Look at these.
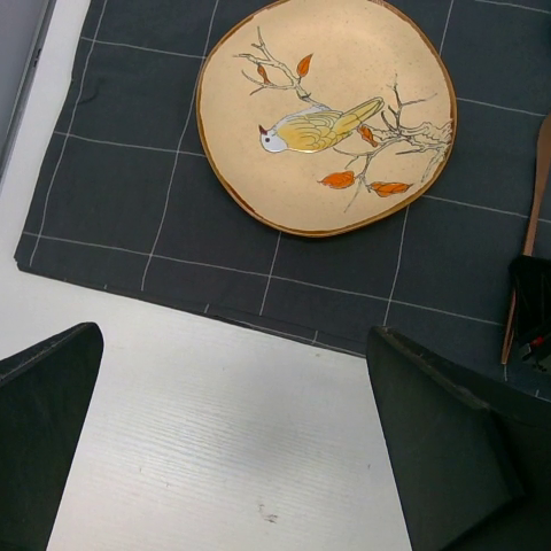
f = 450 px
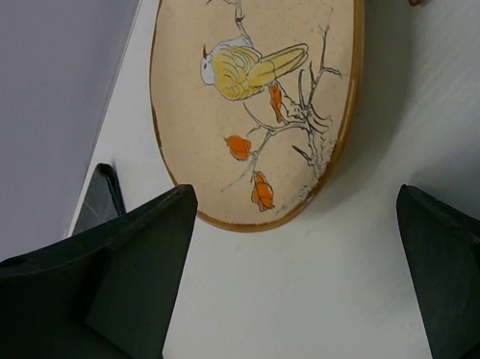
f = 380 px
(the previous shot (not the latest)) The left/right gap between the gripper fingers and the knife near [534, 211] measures 229mm right.
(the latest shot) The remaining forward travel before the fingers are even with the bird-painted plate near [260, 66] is 86mm.
